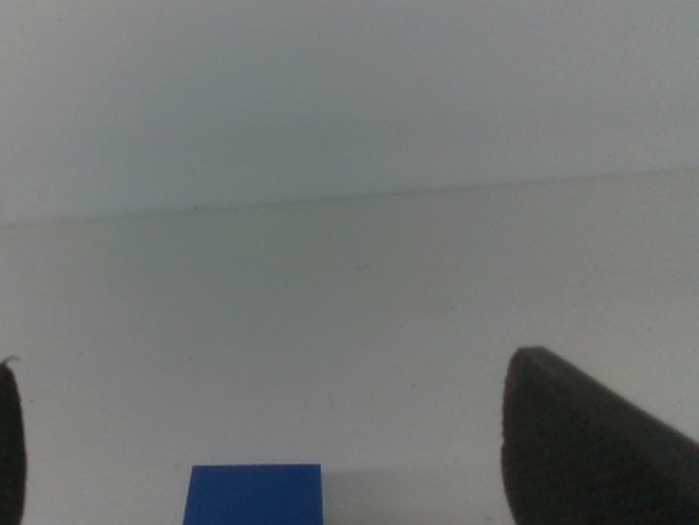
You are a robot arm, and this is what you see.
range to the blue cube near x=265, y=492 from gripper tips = 19 centimetres
